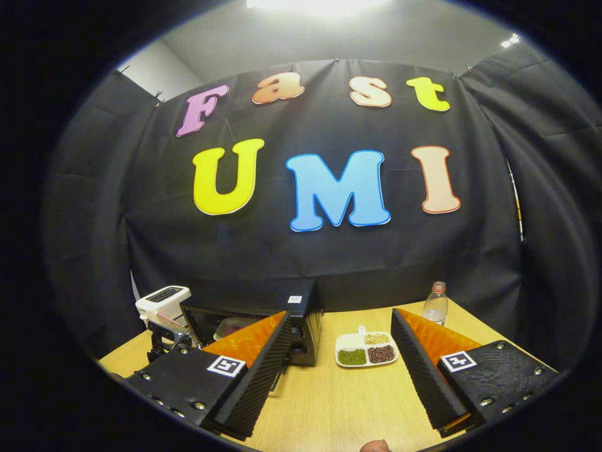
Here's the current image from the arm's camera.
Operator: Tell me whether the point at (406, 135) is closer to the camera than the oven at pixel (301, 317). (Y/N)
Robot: N.
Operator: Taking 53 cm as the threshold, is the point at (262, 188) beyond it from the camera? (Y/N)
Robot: Y.
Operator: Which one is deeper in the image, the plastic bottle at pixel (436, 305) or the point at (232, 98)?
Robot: point at (232, 98)
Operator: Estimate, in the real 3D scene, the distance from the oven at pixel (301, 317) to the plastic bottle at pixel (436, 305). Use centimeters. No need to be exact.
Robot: 28
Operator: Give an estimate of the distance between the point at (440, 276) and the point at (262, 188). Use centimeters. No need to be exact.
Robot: 74
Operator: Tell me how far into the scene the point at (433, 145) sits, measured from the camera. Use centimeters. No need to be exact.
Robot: 58
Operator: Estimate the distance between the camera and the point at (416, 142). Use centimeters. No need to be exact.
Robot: 59
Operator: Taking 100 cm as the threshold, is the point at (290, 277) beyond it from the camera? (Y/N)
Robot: N.
